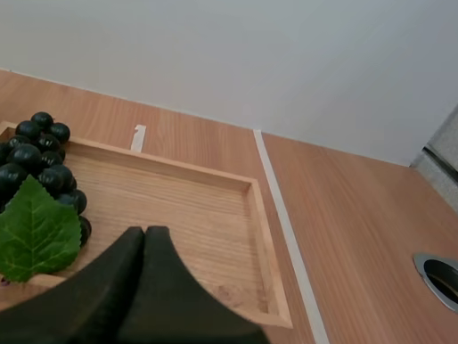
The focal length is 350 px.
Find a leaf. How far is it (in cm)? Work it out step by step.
Location: (34, 233)
Opposite edges: (2, 212), (67, 266)
Size in the image = sqrt((67 - 2)**2 + (266 - 212)**2) = 85 px
Physical size ~ 5.4 cm
Depth = focal length * physical size / size in the image = 350 * 5.4 / 85 = 22.2 cm
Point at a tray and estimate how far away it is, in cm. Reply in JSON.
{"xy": [193, 215], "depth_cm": 31.8}
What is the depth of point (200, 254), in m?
0.283
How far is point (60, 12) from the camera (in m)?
0.421
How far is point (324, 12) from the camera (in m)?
0.418
